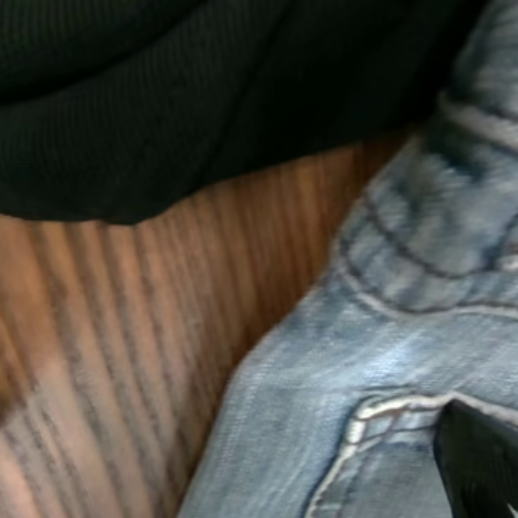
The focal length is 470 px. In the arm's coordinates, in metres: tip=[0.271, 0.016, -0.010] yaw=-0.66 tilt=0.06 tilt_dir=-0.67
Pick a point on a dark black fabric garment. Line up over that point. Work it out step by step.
Dark black fabric garment: pixel (68, 108)
Going straight down, the gripper lands at: (210, 417)
Error right in the image ≈ -0.018 m
Error up in the image ≈ 0.063 m
Image right, in the arm's axes = (cos(yaw), sin(yaw)) = (cos(-0.66), sin(-0.66)) = (0.790, -0.613)
Image up, in the arm's axes = (-sin(yaw), cos(yaw)) = (0.613, 0.790)
Move = error right × image right + error up × image up = -0.018 × (0.790, -0.613) + 0.063 × (0.613, 0.790) = (0.024, 0.061) m
Target = tip + move = (0.271, 0.016) + (0.024, 0.061) = (0.295, 0.077) m
Length of the move = √(0.024² + 0.061²) = 0.066 m
Already lined up (within 0.02 m)? 0.066 ≥ 0.02, so no
